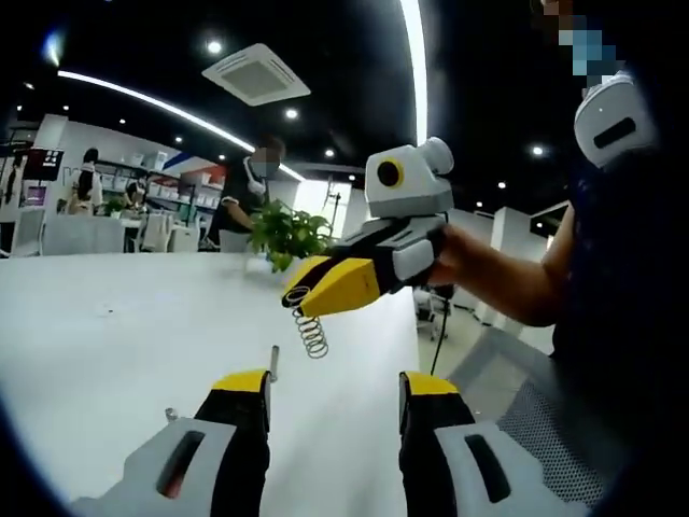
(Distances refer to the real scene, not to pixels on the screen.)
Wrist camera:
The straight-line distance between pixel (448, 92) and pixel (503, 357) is 277.7 centimetres.
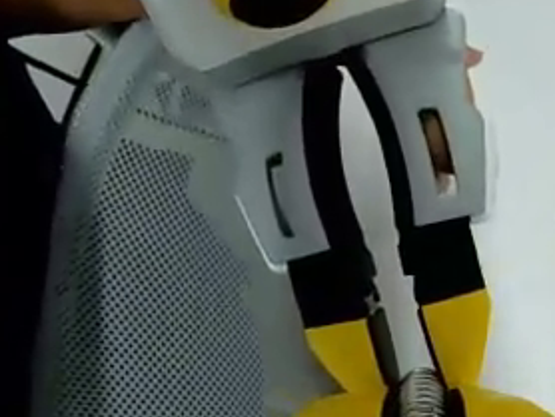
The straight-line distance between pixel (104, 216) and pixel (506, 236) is 24.3 centimetres.
